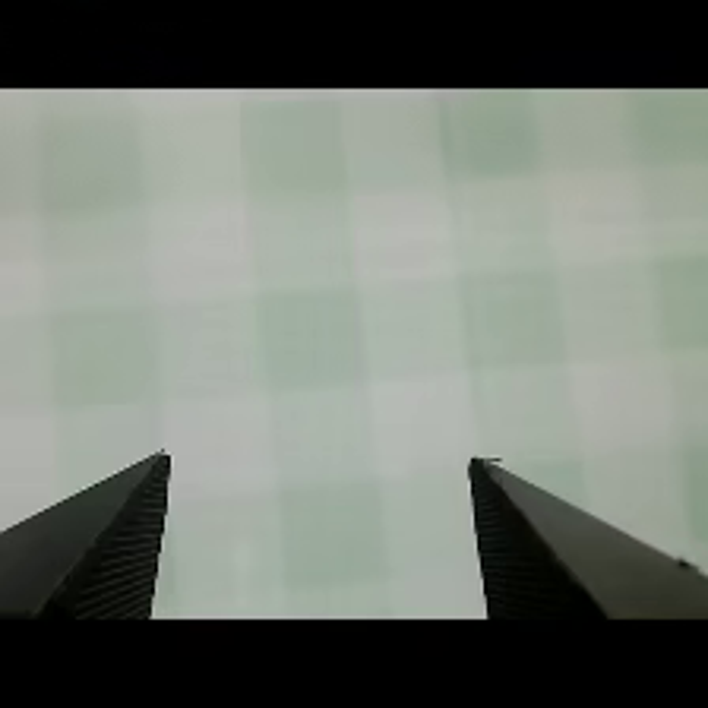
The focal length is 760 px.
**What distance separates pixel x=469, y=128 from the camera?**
approximately 11.6 in

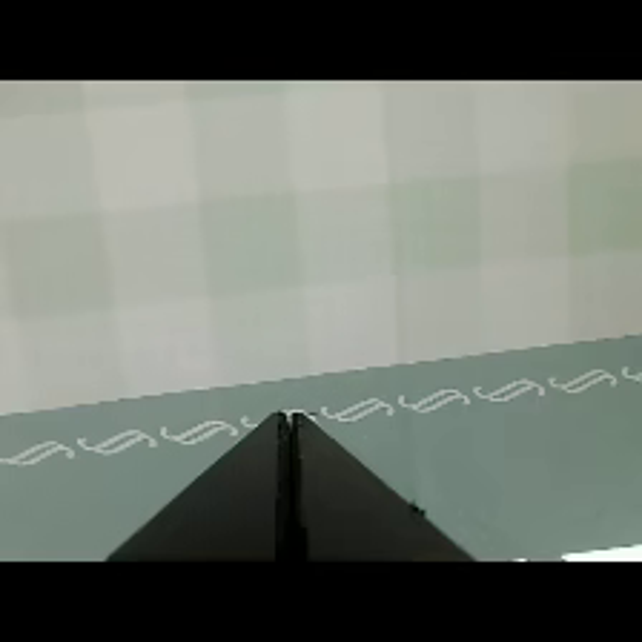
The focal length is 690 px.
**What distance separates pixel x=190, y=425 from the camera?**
approximately 11.9 in

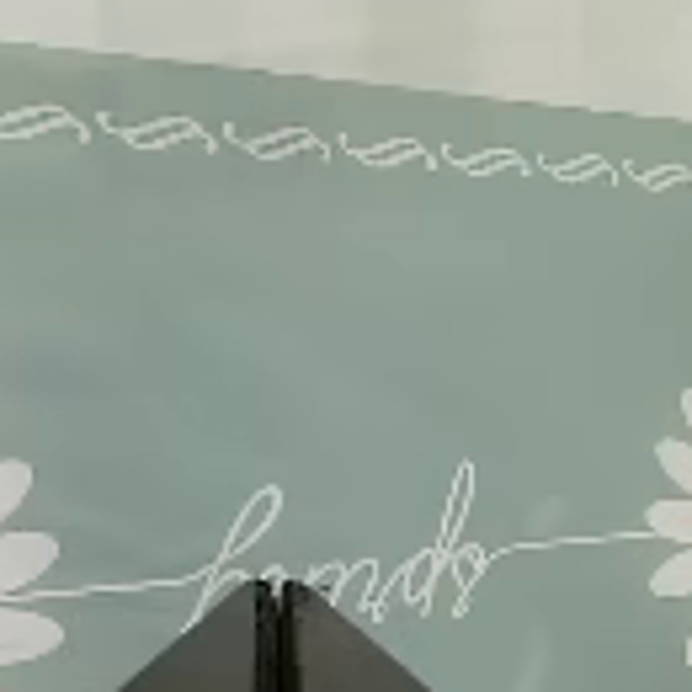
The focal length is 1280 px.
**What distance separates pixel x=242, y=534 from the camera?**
approximately 13.2 in

